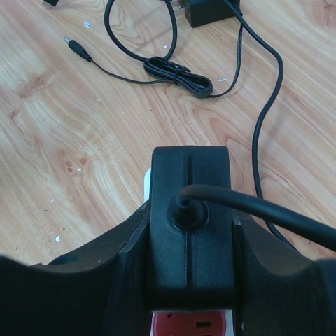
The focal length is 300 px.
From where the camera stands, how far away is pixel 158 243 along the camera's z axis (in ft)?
0.338

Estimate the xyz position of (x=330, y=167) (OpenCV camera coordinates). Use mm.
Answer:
(121, 0, 210)

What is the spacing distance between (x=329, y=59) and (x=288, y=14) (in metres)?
0.065

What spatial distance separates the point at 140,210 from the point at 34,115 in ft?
0.584

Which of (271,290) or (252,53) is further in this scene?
(252,53)

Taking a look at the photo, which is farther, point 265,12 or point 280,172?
point 265,12

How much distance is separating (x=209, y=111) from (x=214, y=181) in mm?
140

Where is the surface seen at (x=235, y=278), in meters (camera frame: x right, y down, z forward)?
(0.022, 0.036, 0.096)

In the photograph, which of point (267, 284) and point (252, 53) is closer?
point (267, 284)

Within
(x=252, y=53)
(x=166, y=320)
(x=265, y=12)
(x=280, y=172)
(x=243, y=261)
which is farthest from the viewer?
(x=265, y=12)

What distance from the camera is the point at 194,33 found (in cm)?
28.1

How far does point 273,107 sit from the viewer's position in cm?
23.6

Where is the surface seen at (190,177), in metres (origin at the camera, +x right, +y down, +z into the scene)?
(0.009, 0.004, 0.112)

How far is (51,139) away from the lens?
0.248 metres

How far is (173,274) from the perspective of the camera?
0.323 ft

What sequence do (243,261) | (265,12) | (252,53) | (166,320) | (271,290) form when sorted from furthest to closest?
(265,12), (252,53), (166,320), (243,261), (271,290)

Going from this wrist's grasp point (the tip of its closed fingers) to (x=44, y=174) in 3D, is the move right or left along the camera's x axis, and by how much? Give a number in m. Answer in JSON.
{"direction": "left", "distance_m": 0.104}

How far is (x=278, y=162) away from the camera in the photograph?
21.7cm

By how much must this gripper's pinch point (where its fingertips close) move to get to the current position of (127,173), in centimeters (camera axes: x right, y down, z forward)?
(-4.2, -1.5, 7.8)

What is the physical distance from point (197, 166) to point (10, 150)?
0.188m

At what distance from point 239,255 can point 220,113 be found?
16.0 centimetres

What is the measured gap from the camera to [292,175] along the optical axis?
21.2cm

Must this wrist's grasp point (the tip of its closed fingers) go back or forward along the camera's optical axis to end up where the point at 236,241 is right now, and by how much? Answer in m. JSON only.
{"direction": "back", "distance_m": 0.046}

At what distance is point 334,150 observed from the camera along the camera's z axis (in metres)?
0.215

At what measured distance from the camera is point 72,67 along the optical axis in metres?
0.278

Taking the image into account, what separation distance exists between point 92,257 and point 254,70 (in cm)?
22.4

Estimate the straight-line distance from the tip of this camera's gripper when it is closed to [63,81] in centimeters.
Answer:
18.6
